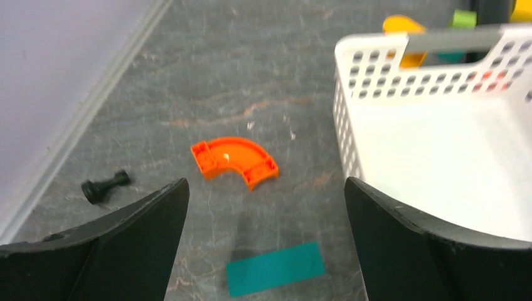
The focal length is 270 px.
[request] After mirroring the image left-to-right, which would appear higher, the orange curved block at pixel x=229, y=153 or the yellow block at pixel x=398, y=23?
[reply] The yellow block.
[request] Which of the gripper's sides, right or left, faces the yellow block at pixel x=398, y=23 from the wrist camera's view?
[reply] Right.
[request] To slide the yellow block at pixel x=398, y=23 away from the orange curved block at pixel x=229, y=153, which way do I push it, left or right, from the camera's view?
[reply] Right.
